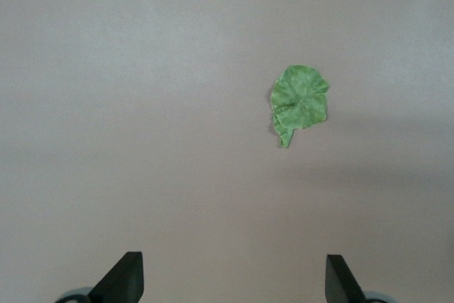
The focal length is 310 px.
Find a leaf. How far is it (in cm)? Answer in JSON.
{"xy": [299, 98], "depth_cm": 55.2}
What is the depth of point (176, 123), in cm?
57.1
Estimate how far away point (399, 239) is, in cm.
61.3
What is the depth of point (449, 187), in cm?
58.9
